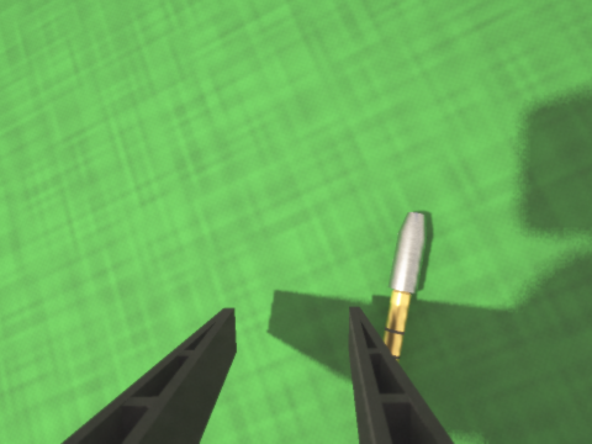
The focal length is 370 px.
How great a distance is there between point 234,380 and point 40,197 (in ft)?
0.382

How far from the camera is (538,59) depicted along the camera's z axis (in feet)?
0.397

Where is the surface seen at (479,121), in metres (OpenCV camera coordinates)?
(0.064, -0.035, 0.124)

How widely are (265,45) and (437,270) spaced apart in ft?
0.363

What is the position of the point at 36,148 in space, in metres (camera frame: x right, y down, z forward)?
(-0.114, -0.032, 0.177)

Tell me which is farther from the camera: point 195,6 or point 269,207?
point 195,6

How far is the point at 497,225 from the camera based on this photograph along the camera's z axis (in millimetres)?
117

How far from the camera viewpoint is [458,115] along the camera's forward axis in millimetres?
126

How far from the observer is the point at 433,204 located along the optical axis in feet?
0.407

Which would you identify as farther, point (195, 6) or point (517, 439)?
point (195, 6)

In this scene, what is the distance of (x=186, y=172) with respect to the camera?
153 mm

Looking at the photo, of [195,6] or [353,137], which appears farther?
[195,6]

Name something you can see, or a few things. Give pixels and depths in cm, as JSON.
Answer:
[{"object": "plug", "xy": [405, 278], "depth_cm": 11.4}]

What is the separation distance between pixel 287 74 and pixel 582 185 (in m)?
0.112

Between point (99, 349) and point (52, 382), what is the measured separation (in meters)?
0.024

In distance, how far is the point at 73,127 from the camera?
0.173 m

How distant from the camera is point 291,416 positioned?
0.417 feet

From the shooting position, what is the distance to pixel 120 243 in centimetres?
15.7
